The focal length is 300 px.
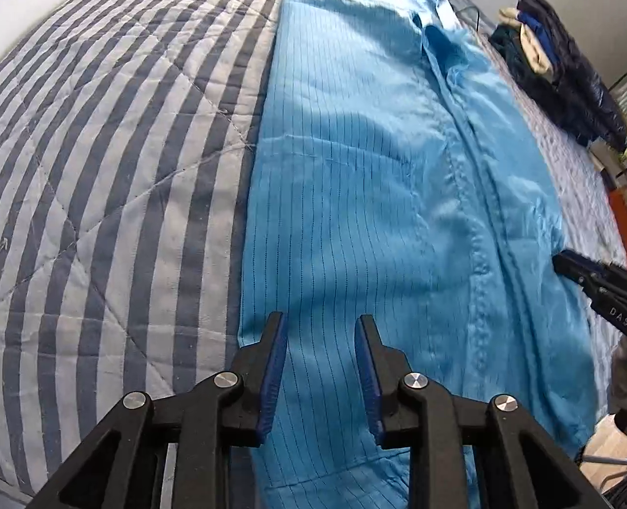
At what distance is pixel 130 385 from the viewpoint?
0.337ft

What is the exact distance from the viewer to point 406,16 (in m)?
0.247

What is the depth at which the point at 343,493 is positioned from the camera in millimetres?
104

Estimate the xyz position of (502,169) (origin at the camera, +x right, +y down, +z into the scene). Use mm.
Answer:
(168, -75, 225)

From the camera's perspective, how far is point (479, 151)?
22.5 centimetres

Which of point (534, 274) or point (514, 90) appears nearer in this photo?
point (534, 274)

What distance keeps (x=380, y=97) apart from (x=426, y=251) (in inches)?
5.03

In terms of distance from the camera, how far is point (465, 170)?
207 millimetres

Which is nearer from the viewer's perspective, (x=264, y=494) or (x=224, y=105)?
(x=264, y=494)

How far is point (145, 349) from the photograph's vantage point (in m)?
0.111

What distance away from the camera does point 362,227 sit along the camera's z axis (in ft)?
0.516

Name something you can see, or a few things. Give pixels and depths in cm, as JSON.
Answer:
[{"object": "button placket", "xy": [480, 230], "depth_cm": 18.7}, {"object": "blue garment", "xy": [367, 210], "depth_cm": 16.2}]

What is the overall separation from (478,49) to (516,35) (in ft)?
0.792

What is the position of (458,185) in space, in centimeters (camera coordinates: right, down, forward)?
(10.5, -5.0, 19.8)

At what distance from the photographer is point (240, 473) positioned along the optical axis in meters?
0.104

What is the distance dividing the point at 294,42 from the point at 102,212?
0.616 feet

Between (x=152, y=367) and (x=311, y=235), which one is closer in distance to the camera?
(x=152, y=367)

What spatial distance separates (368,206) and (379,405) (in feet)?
0.373
